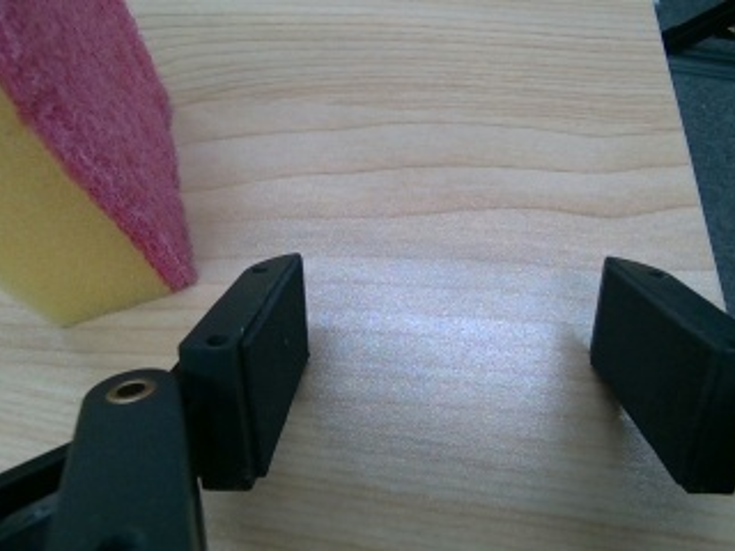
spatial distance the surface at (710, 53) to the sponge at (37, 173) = 138.1 centimeters
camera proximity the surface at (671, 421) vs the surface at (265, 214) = The surface at (671, 421)
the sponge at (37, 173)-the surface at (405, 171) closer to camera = The sponge at (37, 173)
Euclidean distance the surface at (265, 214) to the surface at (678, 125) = 11.6 centimeters
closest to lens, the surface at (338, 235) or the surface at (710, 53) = The surface at (338, 235)
